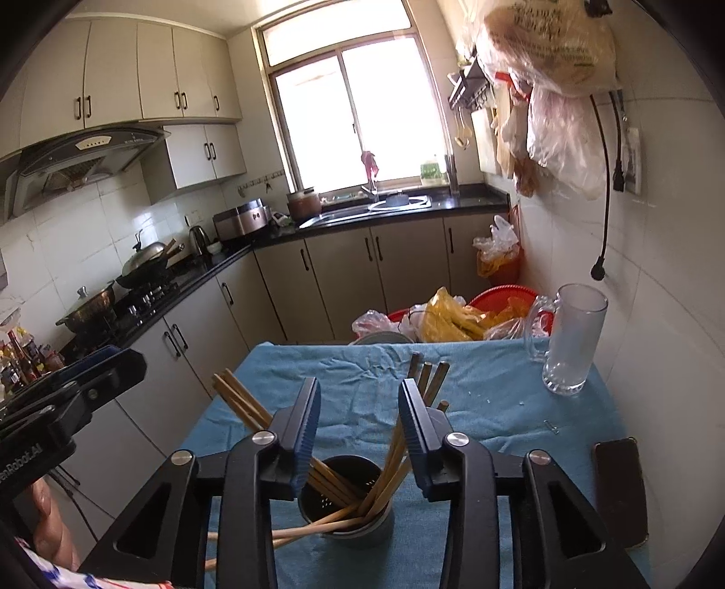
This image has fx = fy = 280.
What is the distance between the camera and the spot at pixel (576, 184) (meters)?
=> around 0.373m
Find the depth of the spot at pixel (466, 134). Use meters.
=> around 1.293m
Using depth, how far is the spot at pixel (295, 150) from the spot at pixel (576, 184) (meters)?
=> around 1.947m
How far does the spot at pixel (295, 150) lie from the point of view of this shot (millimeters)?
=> around 1802mm
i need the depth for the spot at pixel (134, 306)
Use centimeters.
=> around 93.6cm
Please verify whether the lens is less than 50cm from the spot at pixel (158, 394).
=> no
